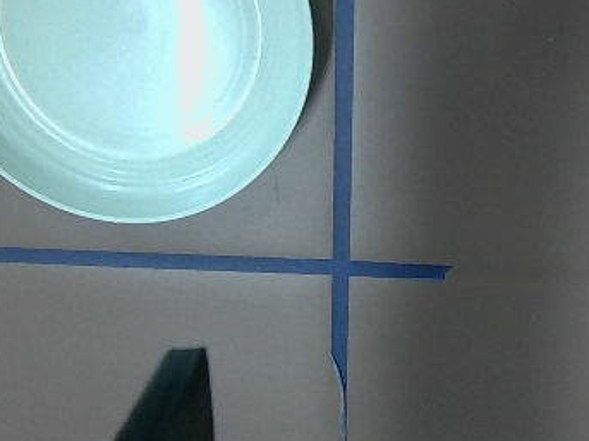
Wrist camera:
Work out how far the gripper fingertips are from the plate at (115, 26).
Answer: 0.313 m
